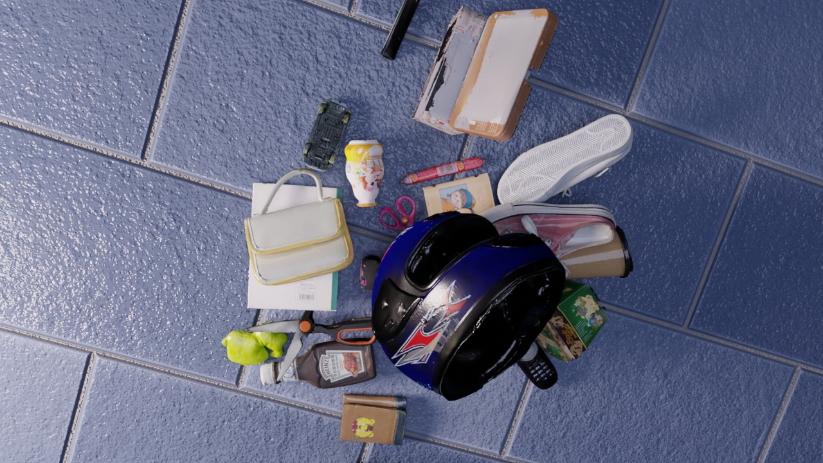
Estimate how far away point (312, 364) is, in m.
1.000
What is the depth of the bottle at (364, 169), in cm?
97.1
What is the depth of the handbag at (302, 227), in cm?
95.5
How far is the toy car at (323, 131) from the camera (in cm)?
97.0
